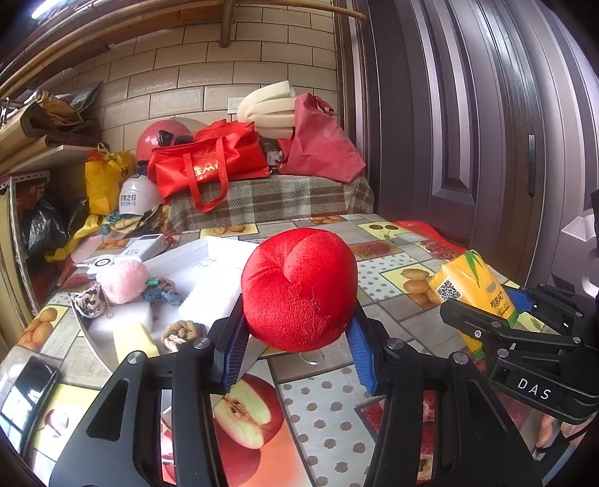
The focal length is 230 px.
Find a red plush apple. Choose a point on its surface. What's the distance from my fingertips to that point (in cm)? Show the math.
Where the fingertips would meet: at (296, 305), depth ~ 13.1 cm
Red plush apple: at (300, 276), depth ~ 9.3 cm
Ahead = object depth - fingertip depth = 9.3 - 13.1 = -3.8 cm
Right of the fingertips ~ 0.2 cm
Down from the fingertips ~ -2.2 cm
Distance = sqrt(ahead**2 + right**2 + down**2) = sqrt((-3.8)**2 + 0.2**2 + (-2.2)**2) = 4.4 cm
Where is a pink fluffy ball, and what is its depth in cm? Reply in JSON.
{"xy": [123, 281], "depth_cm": 21.8}
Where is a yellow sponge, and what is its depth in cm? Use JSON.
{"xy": [131, 337], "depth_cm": 17.1}
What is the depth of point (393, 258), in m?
0.425
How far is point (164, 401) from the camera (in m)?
0.129
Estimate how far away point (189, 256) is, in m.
0.397
